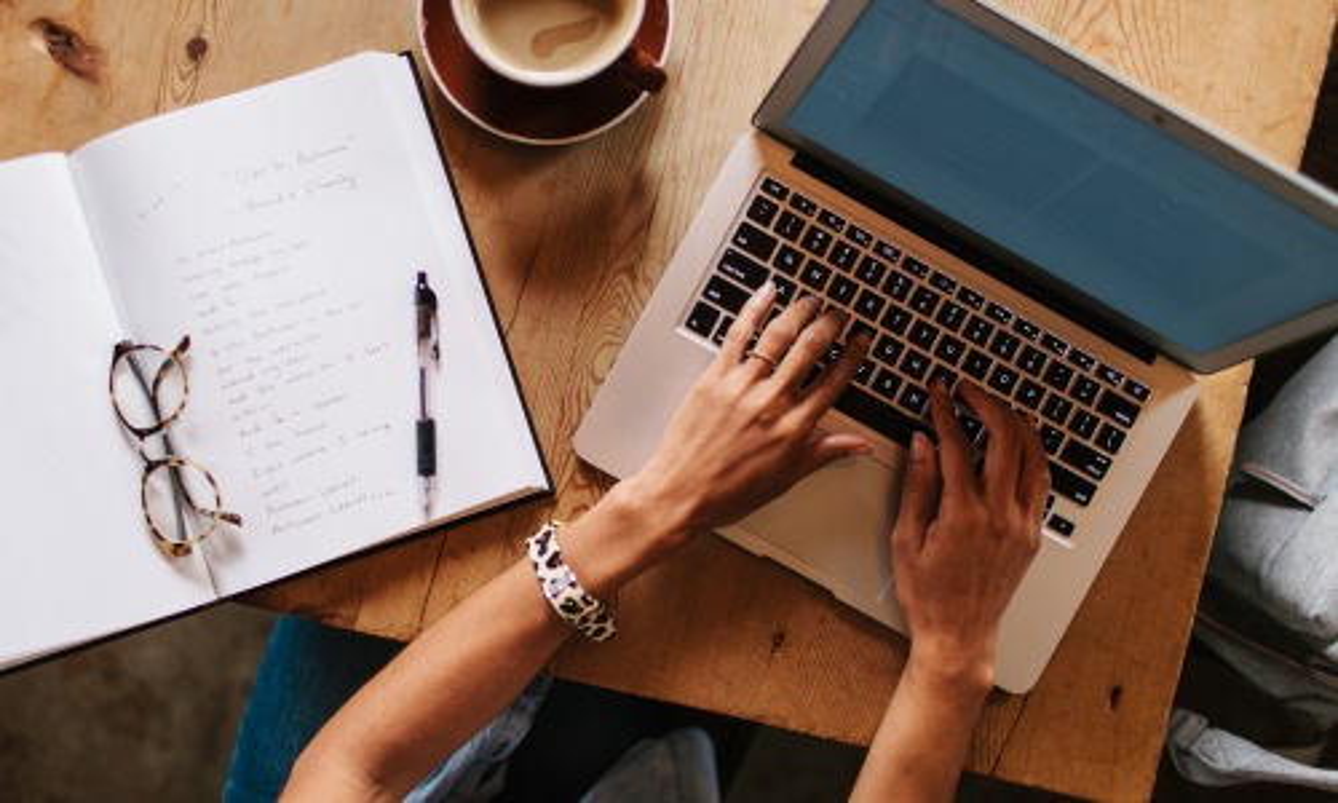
### What's the span of the eyeglasses at [164, 469] along its longest direction in inches?
5 inches

### Set the gripper width for the notebook page at [287, 306]: how wide is it in inches?
8 inches

### How long would the beaded bracelet at [565, 587] be if I held it up to a ruler in inches?
3 inches

### Could a parallel gripper set to 0.36 inches close around the beaded bracelet at [565, 587]? (yes/no)
no

### How far apart, point to point, are the eyeglasses at [164, 469] and the black pen at [424, 357] in inches?
6 inches

### From the camera, how far is the eyeglasses at [164, 469] in inches?
38 inches

